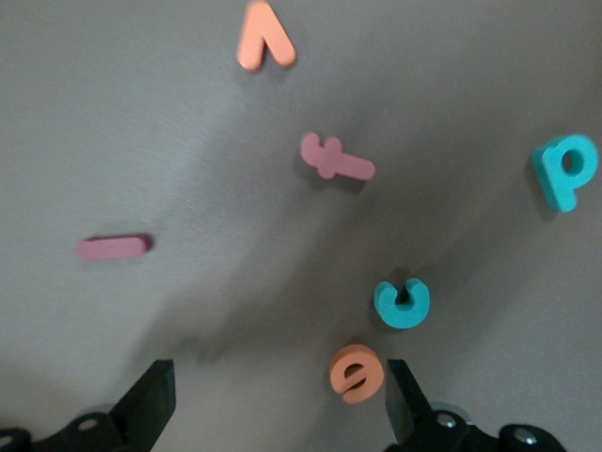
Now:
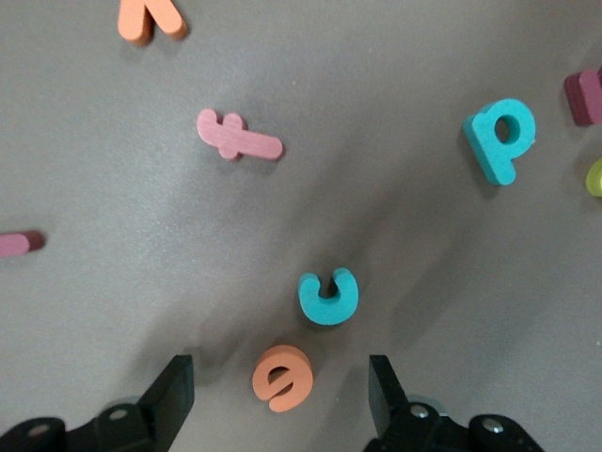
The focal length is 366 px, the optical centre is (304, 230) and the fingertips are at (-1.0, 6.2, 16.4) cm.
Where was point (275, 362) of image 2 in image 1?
[352, 360]
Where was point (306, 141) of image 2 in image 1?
[392, 164]
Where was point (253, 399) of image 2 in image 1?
[329, 391]
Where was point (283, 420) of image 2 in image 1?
[356, 411]
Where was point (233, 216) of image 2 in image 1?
[323, 227]
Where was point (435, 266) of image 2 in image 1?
[497, 280]
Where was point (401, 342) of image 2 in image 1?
[462, 347]
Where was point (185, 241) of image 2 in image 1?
[277, 248]
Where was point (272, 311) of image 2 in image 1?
[350, 313]
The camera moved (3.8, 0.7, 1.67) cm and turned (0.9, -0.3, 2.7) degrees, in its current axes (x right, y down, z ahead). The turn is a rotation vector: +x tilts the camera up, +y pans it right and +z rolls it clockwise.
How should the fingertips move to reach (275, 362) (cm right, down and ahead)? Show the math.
Same point in image 1: (352, 360)
Lens distortion: small
Corrected for the turn = (352, 360) rotated by (-0.9, 0.3, -2.7) degrees = (360, 364)
Disparity in x = 360 − 275 = 85 px
Pixels from centre = 360 − 304 = 56 px
Depth = (focal length × move right − pixels from centre × move ahead) ÷ disparity = (366 × 3.8 − 56 × 1.67) ÷ 85 = (1390.8 − 93.52) ÷ 85 = 1297.28 ÷ 85 = 15.3 cm
Right of the camera = (x − centre x) × depth ÷ focal length = (275 − 304) × 15.3 ÷ 366 = -1.2 cm
Down from the camera = (y − centre y) × depth ÷ focal length = (362 − 230) × 15.3 ÷ 366 = 5.5 cm
Offset = (right, down, depth) − fingertips = (-1.2, 5.5, 15.3) − (-1.0, 6.2, 16.4) = (-0.2, -0.7, -1.1) cm
Would the fingertips close on that exact spot? yes
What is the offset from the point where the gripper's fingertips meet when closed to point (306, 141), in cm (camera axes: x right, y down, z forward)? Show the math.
Same point in image 1: (392, 164)
Lens distortion: small
Corrected for the turn = (392, 164) rotated by (-0.9, 0.3, -2.7) degrees = (391, 166)
Disparity in x = 391 − 306 = 85 px
Pixels from centre = 391 − 304 = 87 px
Depth = (focal length × move right − pixels from centre × move ahead) ÷ disparity = (366 × 3.8 − 87 × 1.67) ÷ 85 = (1390.8 − 145.29) ÷ 85 = 1245.51 ÷ 85 = 14.7 cm
Right of the camera = (x − centre x) × depth ÷ focal length = (306 − 304) × 14.7 ÷ 366 = 0.1 cm
Down from the camera = (y − centre y) × depth ÷ focal length = (141 − 230) × 14.7 ÷ 366 = -3.6 cm
Offset = (right, down, depth) − fingertips = (0.1, -3.6, 14.7) − (-1.0, 6.2, 16.4) = (1.1, -9.8, -1.7) cm
Would the fingertips close on that exact spot? no
